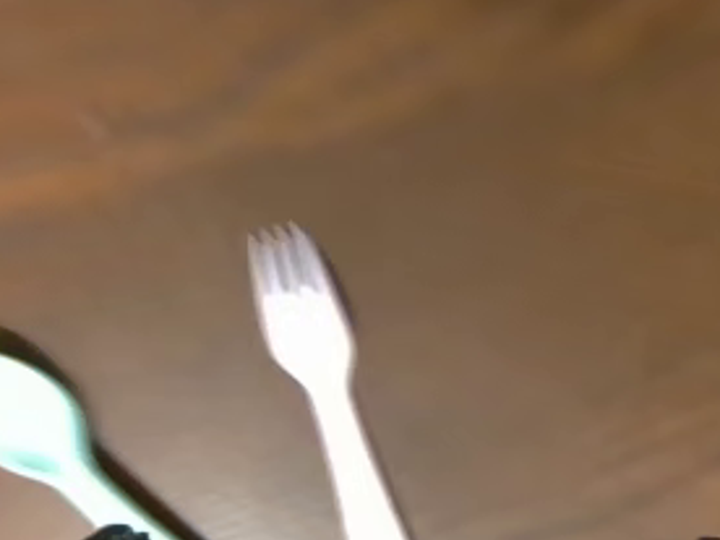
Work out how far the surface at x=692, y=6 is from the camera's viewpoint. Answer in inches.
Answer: around 11.8 in
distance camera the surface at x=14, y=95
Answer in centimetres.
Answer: around 30.3 cm
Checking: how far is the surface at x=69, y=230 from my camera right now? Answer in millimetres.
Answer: around 305 mm
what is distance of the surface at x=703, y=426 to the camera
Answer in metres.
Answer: around 0.304 m
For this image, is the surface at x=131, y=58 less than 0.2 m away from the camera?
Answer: no
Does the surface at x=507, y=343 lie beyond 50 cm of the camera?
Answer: no
